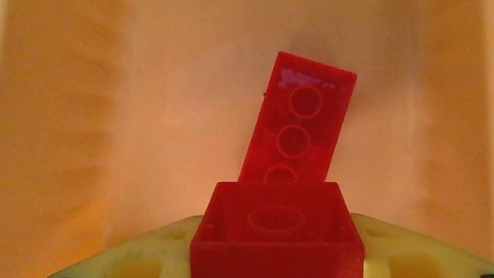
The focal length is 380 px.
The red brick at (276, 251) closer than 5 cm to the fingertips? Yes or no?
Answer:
yes
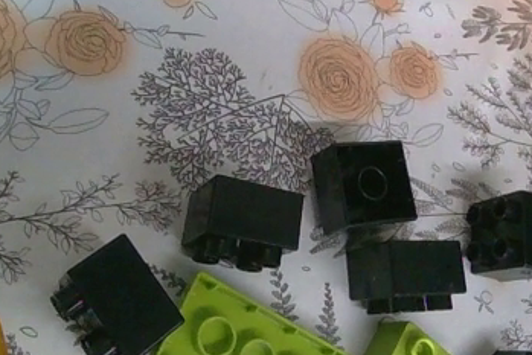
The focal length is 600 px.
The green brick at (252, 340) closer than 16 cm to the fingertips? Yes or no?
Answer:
yes
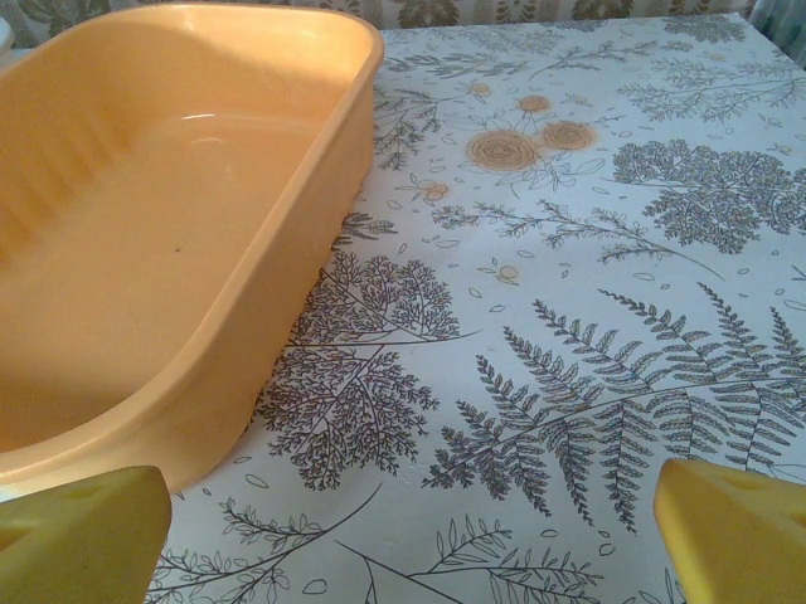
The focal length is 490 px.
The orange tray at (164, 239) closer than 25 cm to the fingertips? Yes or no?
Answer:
yes
